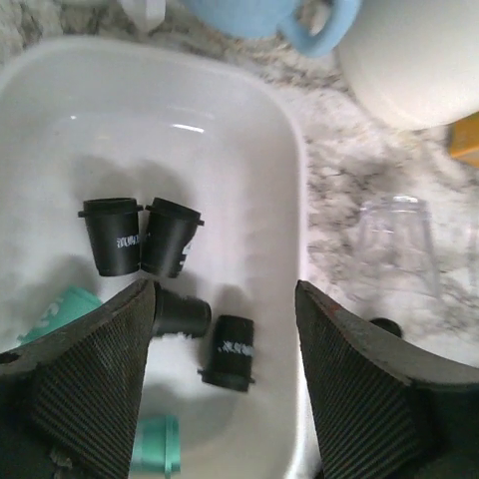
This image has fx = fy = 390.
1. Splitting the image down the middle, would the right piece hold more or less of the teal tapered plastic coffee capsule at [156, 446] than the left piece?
Less
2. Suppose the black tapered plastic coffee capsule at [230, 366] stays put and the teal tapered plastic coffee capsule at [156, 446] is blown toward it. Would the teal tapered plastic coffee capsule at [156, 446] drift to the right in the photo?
Yes
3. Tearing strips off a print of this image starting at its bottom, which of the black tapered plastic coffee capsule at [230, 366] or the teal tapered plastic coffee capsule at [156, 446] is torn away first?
The teal tapered plastic coffee capsule
